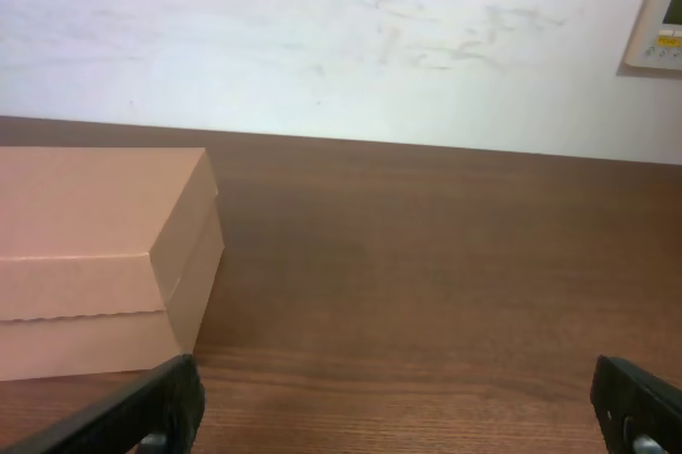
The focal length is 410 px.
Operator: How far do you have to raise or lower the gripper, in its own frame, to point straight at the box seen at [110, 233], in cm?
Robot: Down: 2.6 cm
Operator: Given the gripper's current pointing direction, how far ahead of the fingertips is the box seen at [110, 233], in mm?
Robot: About 129 mm
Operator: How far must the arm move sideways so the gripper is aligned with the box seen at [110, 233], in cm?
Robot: Left: 16.1 cm
